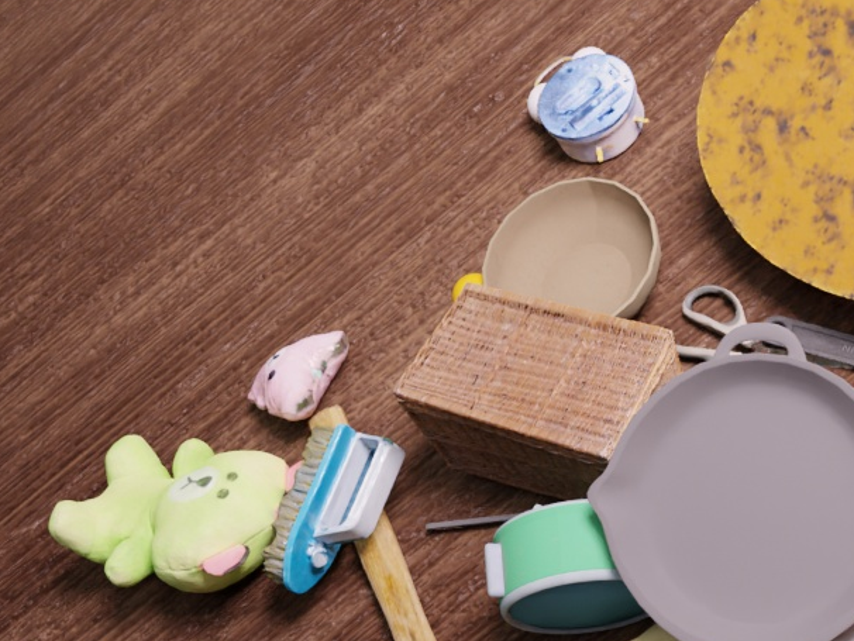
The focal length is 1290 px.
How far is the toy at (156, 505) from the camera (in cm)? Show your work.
Opposite edges: (49, 516), (274, 535)
Physical size across the line of sight ≈ 19.0 cm
Size in the image = √((274 − 49)² + (535 − 516)²) = 226 px
Depth = focal length × physical size ÷ size in the image = 1290 × 19.0 ÷ 226 = 108.5 cm
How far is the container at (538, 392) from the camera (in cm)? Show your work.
Opposite edges: (395, 394), (682, 365)
Physical size across the line of sight ≈ 21.9 cm
Size in the image = √((682 − 395)² + (394 − 365)²) = 288 px
Depth = focal length × physical size ÷ size in the image = 1290 × 21.9 ÷ 288 = 98.1 cm
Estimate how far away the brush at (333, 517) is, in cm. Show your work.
Opposite edges: (364, 434), (293, 592)
Physical size across the line of sight ≈ 13.7 cm
Size in the image = √((364 − 293)² + (592 − 434)²) = 173 px
Depth = focal length × physical size ÷ size in the image = 1290 × 13.7 ÷ 173 = 102.2 cm
